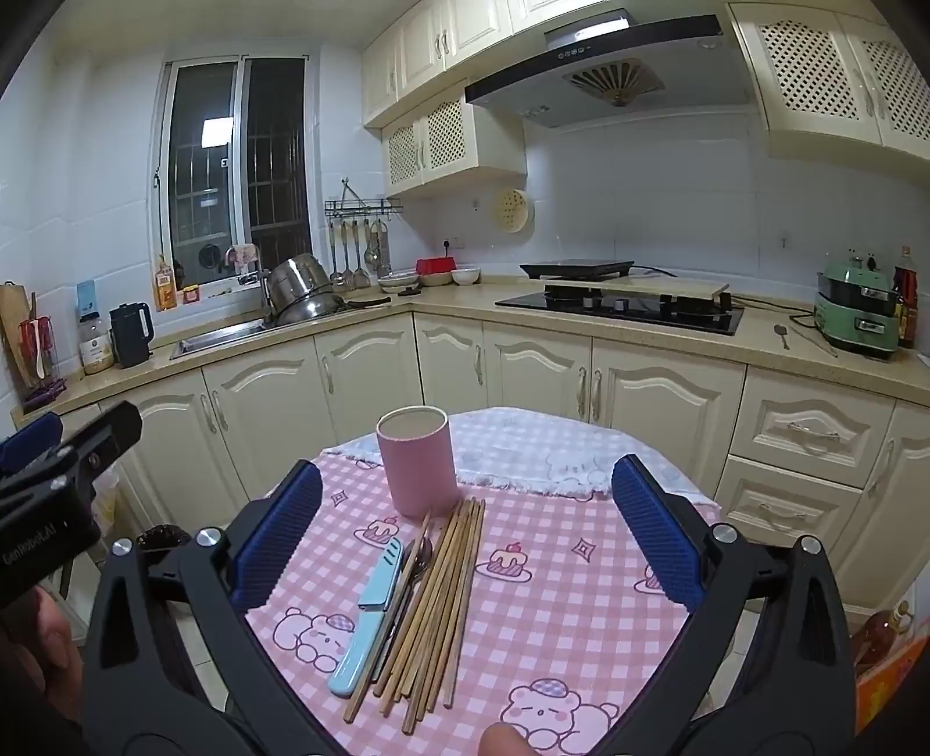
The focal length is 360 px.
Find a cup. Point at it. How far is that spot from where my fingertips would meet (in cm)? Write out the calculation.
Where the fingertips would meet: pixel (471, 457), depth ≈ 12.9 cm
Cup: pixel (414, 442), depth ≈ 35.3 cm
Ahead = object depth − fingertip depth = 35.3 − 12.9 = 22.4 cm
Right of the fingertips ≈ -5.5 cm
Down from the fingertips ≈ 4.8 cm
Straight-line distance = √(ahead² + right² + down²) = √(22.4² + (-5.5)² + 4.8²) = 23.6 cm
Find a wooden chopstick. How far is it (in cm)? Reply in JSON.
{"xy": [376, 649], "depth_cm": 20.8}
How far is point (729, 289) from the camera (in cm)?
100.7
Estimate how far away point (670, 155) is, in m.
1.013
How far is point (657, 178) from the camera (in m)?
1.086
